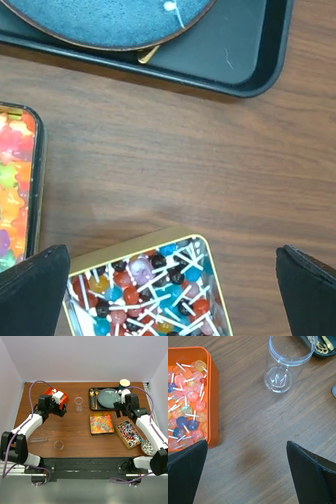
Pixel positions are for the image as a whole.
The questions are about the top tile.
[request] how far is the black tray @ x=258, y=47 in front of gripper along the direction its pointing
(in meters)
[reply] Roughly 0.239m ahead of the tips.
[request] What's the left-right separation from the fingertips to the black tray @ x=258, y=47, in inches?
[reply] Should be 3.1in to the right.
